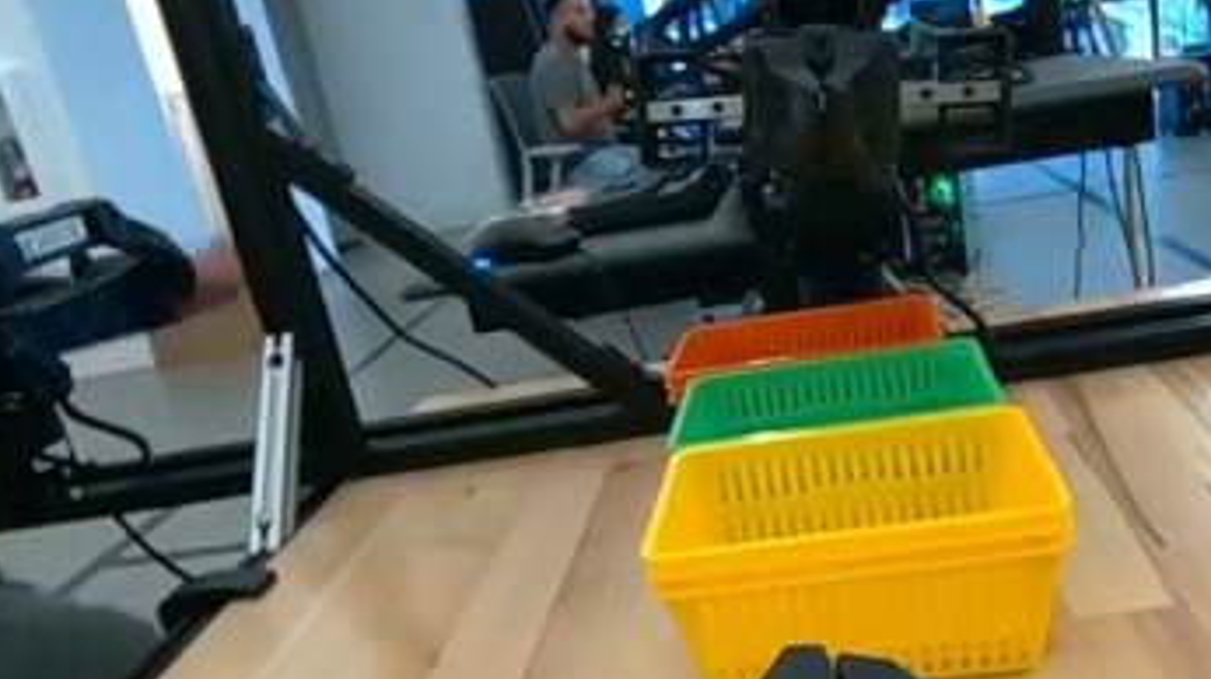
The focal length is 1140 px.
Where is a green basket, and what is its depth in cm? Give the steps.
Location: (908, 379)
Edge pixels: (679, 413), (988, 369)
Size in the image = √((988 − 679)² + (413 − 369)²) = 312 px
True size ≈ 15.1 cm
Depth = focal length × true size / size in the image = 1140 × 15.1 / 312 = 55.2 cm
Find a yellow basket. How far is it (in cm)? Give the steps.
Location: (869, 537)
Edge pixels: (650, 577), (1071, 531)
Size in the image = √((1071 − 650)² + (577 − 531)²) = 424 px
True size ≈ 14.6 cm
Depth = focal length × true size / size in the image = 1140 × 14.6 / 424 = 39.3 cm
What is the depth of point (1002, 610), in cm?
40.2
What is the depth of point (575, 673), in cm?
48.6
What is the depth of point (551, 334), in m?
0.75
